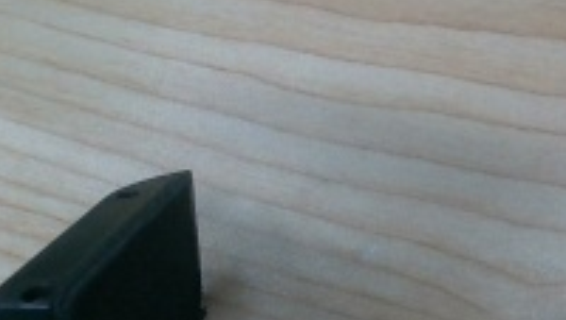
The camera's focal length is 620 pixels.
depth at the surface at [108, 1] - 14 cm
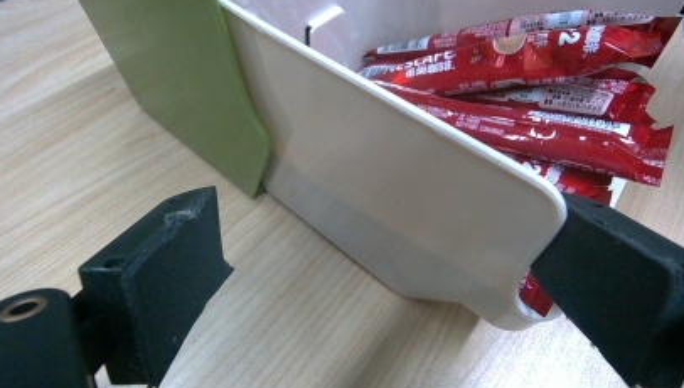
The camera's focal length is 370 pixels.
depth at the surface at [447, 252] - 12 cm
